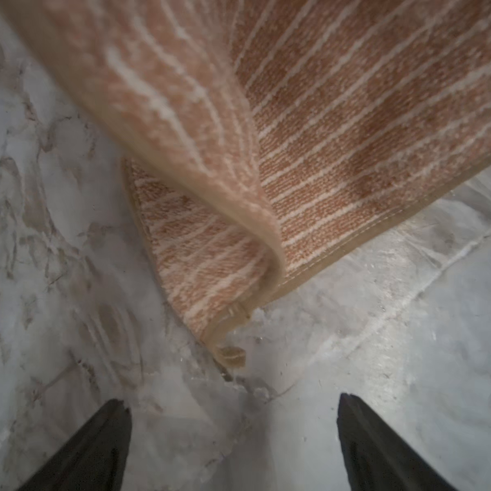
| lateral correction for the cloth seen at (297, 120) | Right: 3 centimetres. |
| the cloth seen at (297, 120) above/below tool axis (wrist cam) | Up: 8 centimetres. |
